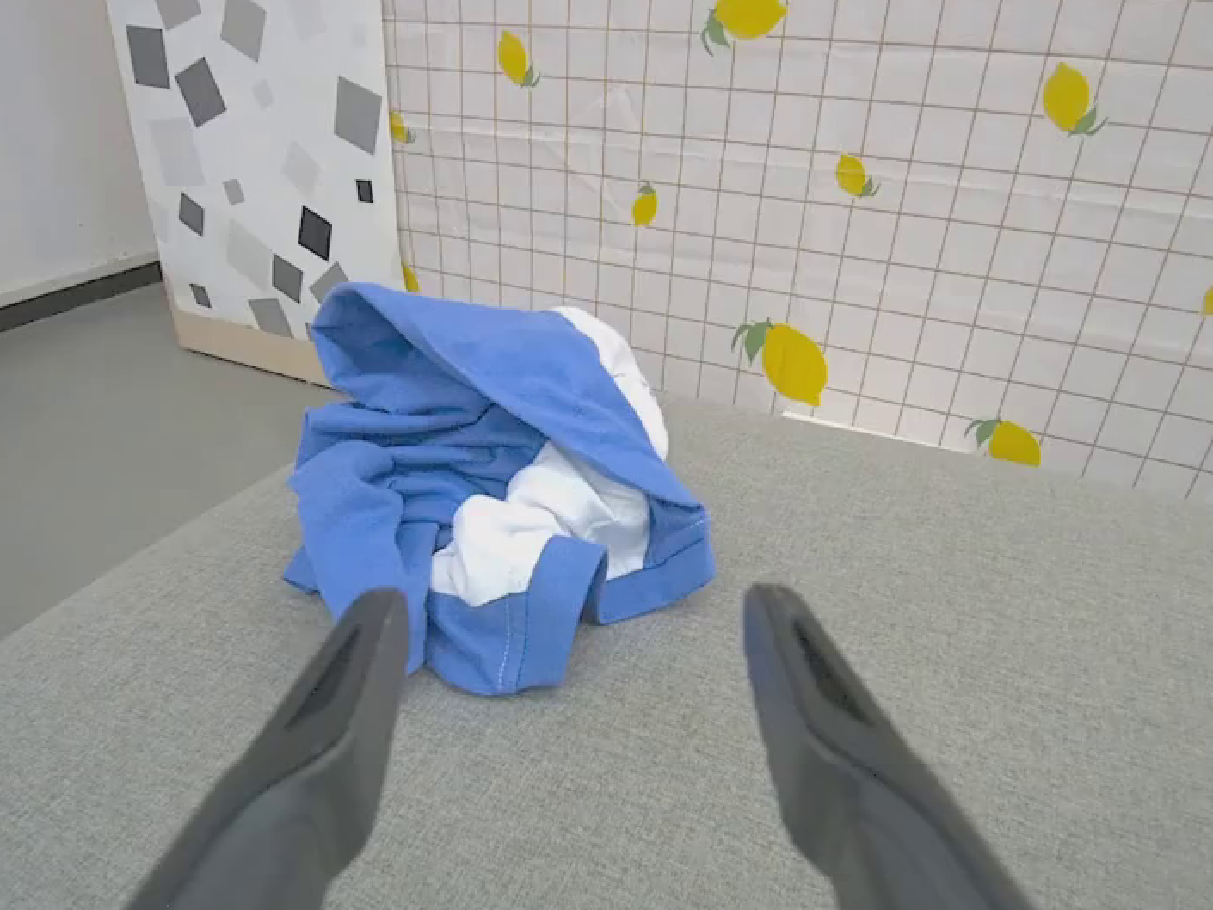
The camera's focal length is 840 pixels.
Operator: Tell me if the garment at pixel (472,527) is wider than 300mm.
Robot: nope
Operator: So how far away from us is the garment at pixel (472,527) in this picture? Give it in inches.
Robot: 12.0
